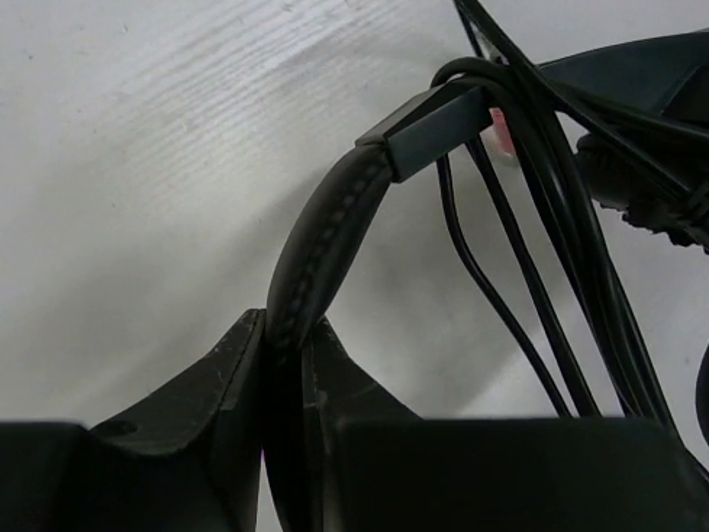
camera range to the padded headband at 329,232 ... 0.11 m.
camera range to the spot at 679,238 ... 0.13 m.
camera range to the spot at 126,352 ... 0.20 m.
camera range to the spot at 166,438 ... 0.07 m.
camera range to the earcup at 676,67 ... 0.12 m.
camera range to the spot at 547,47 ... 0.23 m.
